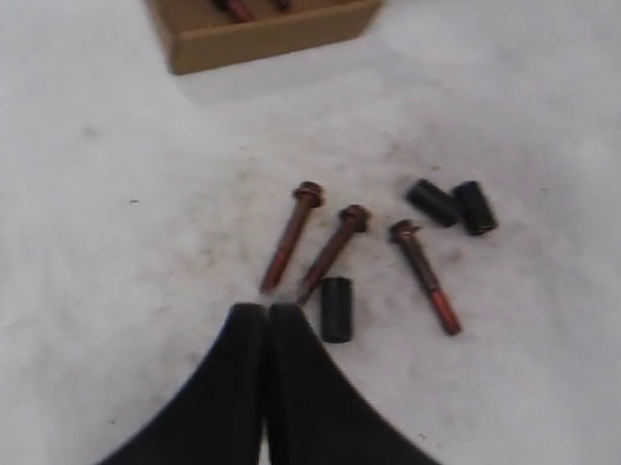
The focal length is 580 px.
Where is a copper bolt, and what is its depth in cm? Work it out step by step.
Pixel: (308, 195)
Endpoints: (263, 278), (315, 183)
Size in the image = √((315 - 263)² + (278 - 183)²) = 108 px
True size ≈ 6.8 cm
Depth = focal length × true size / size in the image = 580 × 6.8 / 108 = 36.5 cm
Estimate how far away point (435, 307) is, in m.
0.353
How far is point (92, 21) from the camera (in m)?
0.399
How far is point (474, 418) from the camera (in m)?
0.332
